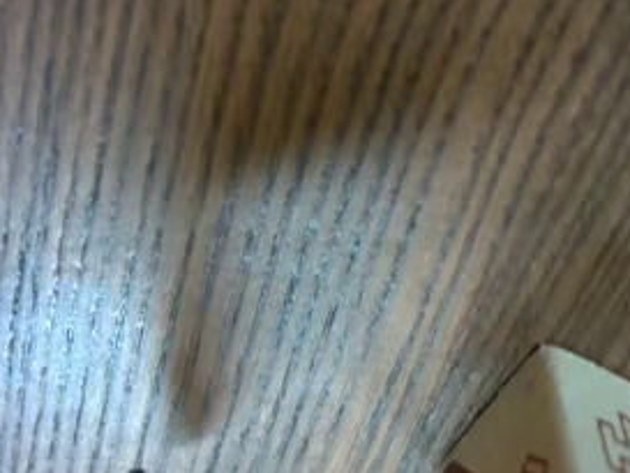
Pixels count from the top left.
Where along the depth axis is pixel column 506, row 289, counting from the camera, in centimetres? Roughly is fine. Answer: 9 cm.
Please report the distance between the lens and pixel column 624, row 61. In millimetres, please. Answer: 77 mm.
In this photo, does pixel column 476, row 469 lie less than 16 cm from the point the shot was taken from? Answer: Yes.
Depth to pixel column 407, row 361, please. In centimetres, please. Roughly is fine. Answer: 10 cm.
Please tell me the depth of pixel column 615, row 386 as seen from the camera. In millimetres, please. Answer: 95 mm.
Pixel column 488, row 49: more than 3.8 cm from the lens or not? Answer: Yes.
